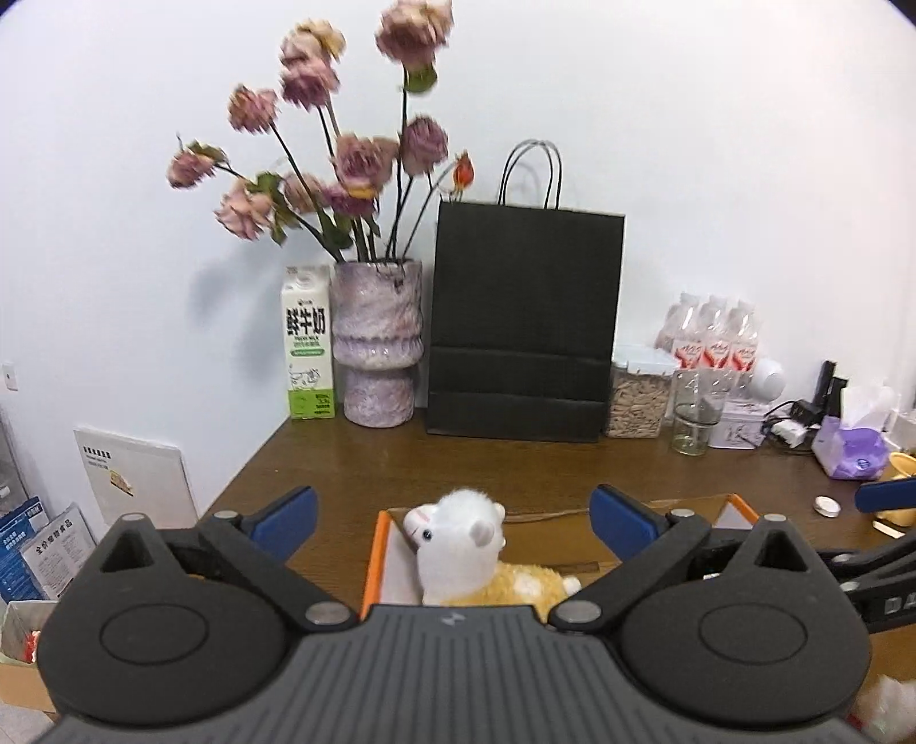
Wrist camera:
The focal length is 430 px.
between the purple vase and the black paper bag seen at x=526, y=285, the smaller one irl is the purple vase.
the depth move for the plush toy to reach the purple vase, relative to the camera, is farther
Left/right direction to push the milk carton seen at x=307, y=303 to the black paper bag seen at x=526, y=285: right.
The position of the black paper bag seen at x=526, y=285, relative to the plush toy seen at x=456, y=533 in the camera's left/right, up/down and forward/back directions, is 9.4 centimetres to the right, 22.1 centimetres up and 30.5 centimetres forward.
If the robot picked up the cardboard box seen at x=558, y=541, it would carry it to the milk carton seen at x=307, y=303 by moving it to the left in the frame.
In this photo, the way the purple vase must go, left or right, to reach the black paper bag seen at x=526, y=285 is right.
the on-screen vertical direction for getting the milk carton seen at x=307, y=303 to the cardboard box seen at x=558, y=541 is down
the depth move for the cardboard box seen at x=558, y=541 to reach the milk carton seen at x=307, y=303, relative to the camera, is farther
